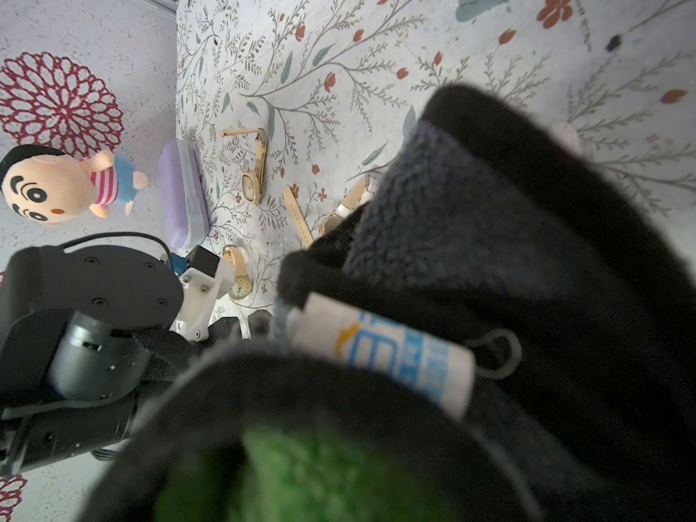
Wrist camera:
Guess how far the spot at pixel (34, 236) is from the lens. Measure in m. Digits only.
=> 0.482
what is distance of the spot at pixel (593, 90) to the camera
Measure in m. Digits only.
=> 0.149
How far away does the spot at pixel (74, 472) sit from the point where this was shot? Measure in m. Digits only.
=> 0.581
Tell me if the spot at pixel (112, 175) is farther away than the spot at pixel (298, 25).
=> Yes
